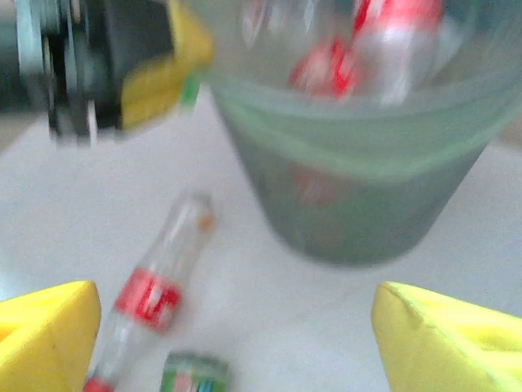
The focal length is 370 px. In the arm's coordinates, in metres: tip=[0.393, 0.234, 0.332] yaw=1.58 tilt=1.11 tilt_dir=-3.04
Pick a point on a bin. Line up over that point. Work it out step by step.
Bin: pixel (354, 179)
Spot straight below the gripper: below the picture
Offset right in the picture ≈ 0.055 m
Offset up in the picture ≈ 0.102 m
Picture right, in the arm's axes = (cos(yaw), sin(yaw)) = (cos(1.58), sin(1.58)) = (-0.009, 1.000)
Picture up, in the arm's axes = (-sin(yaw), cos(yaw)) = (-1.000, -0.009)
Move = offset right * picture right + offset up * picture up = 0.055 * (-0.009, 1.000) + 0.102 * (-1.000, -0.009) = (-0.102, 0.054) m
Goal = tip + move = (0.393, 0.234) + (-0.102, 0.054) = (0.291, 0.288) m
Length of the move = sqrt((-0.102)^2 + 0.054^2) = 0.115 m
Lined up to begin with (within 0.02 m)? 0.115 >= 0.02, so no
